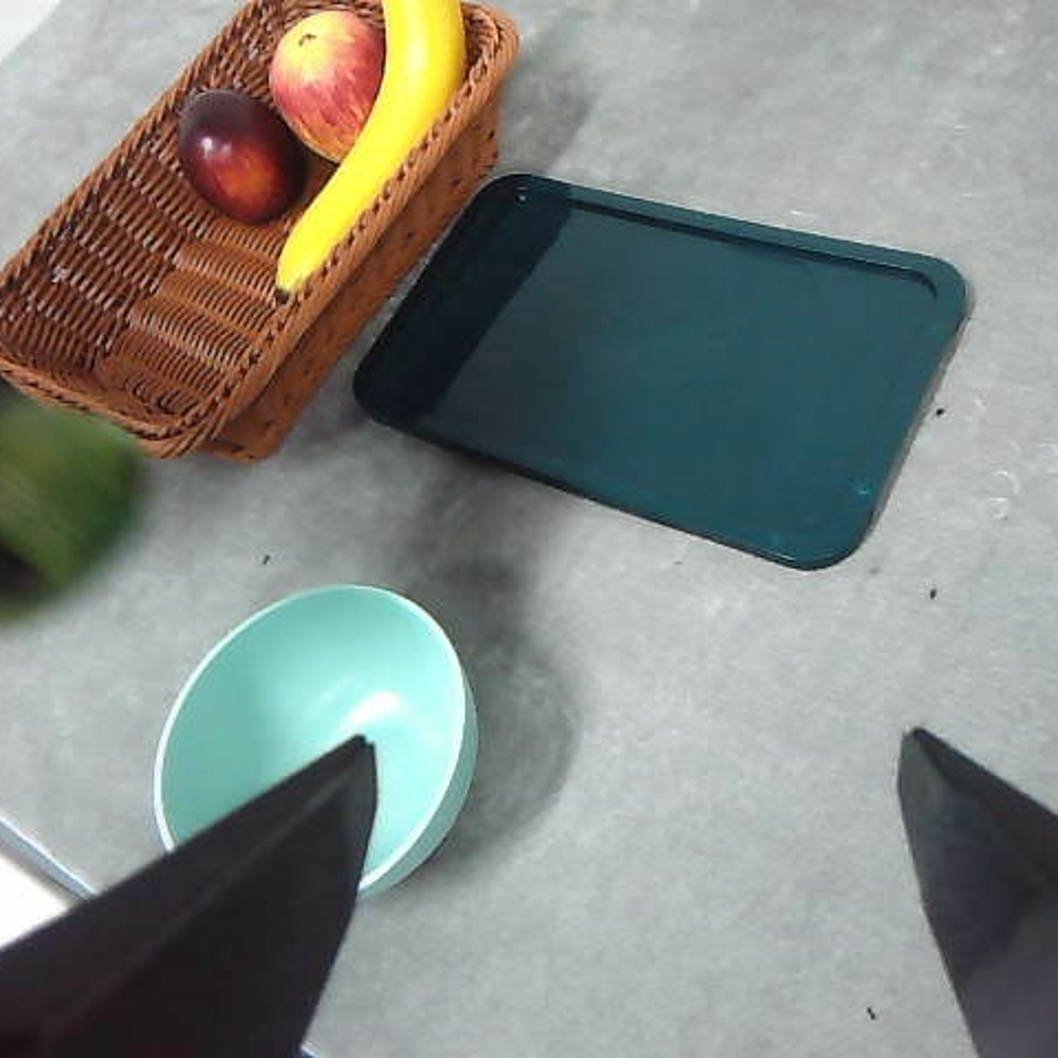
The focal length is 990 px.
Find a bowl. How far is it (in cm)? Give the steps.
Position in the image: (314, 706)
Endpoints: (179, 694), (475, 767)
Span in the image = sqrt((475 - 179)**2 + (767 - 694)**2) = 305 px
Physical span ~ 11.8 cm
Distance from the camera = focal length * physical span / span in the image = 990 * 11.8 / 305 = 38.3 cm
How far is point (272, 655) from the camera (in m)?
0.397
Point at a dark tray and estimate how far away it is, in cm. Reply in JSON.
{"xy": [664, 364], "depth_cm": 46.4}
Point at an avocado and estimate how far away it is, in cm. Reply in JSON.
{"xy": [25, 497], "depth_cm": 22.5}
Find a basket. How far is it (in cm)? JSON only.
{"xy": [159, 309], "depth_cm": 56.2}
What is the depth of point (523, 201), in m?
0.538
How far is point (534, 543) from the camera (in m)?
0.440
